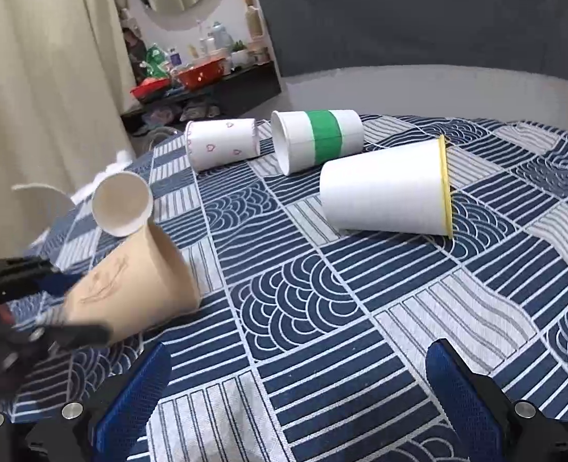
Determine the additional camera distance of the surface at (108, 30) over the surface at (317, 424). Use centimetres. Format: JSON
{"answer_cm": 91.9}
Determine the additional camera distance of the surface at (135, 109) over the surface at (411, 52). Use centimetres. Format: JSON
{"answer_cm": 36.6}
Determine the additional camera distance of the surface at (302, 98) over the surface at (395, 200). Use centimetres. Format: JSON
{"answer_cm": 92.8}
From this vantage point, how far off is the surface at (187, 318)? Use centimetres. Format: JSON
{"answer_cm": 21.2}
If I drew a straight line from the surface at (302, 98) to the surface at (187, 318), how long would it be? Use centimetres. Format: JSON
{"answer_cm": 107.8}
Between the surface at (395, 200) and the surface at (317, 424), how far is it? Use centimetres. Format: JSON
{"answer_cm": 14.1}
